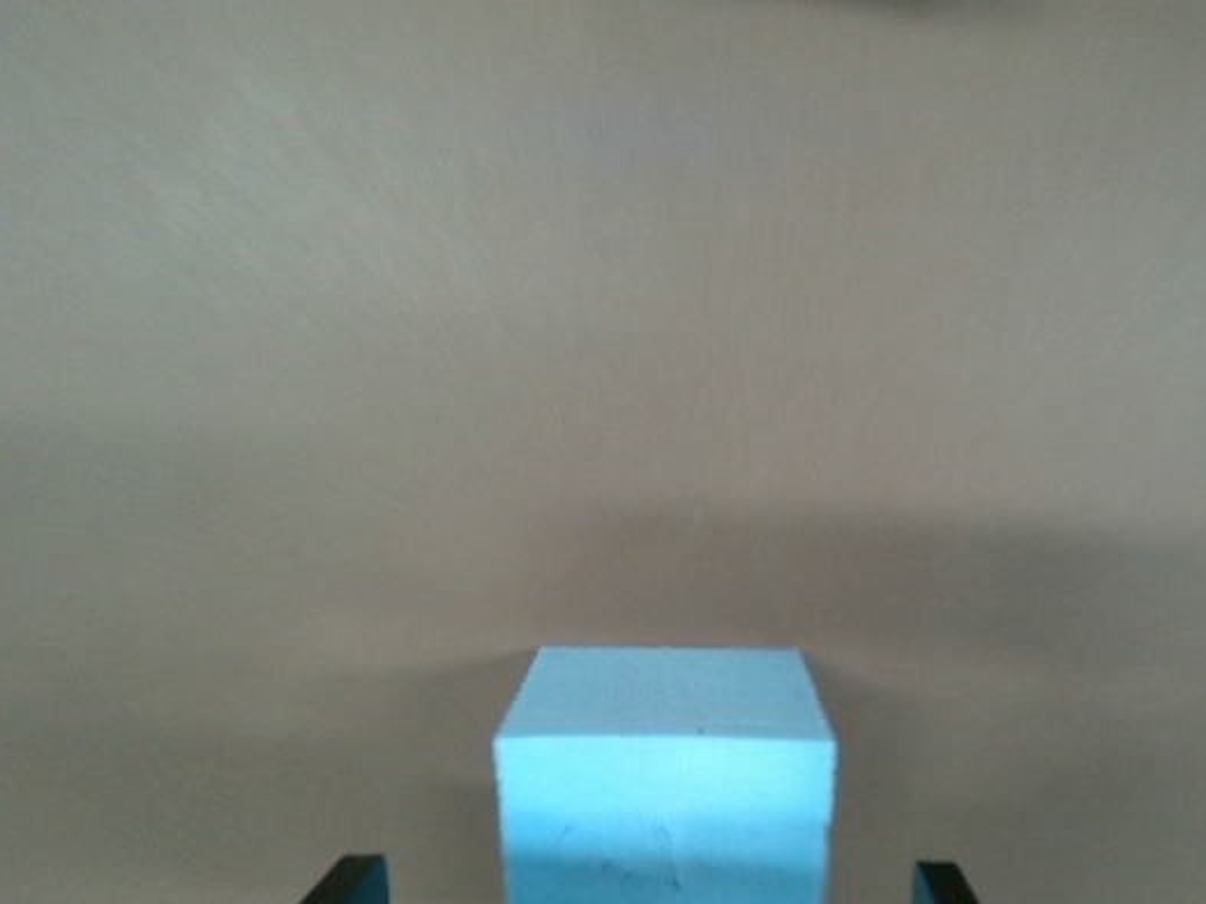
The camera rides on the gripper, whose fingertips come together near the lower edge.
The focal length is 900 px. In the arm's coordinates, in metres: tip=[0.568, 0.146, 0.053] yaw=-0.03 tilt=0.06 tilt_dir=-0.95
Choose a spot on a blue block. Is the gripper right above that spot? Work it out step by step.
Blue block: pixel (665, 868)
Spot straight below the gripper: (659, 881)
Error right in the picture ≈ 0.001 m
Error up in the picture ≈ 0.003 m
Picture right, in the arm's axes = (cos(yaw), sin(yaw)) = (cos(-0.03), sin(-0.03)) = (1.000, -0.030)
Picture up, in the arm's axes = (-sin(yaw), cos(yaw)) = (0.030, 1.000)
Move = error right * picture right + error up * picture up = 0.001 * (1.000, -0.030) + 0.003 * (0.030, 1.000) = (0.001, 0.003) m
Target = tip + move = (0.568, 0.146) + (0.001, 0.003) = (0.569, 0.149) m
Distance to move = sqrt(0.001^2 + 0.003^2) = 0.003 m
Lined up (within 0.02 m)? 0.003 < 0.02, so yes
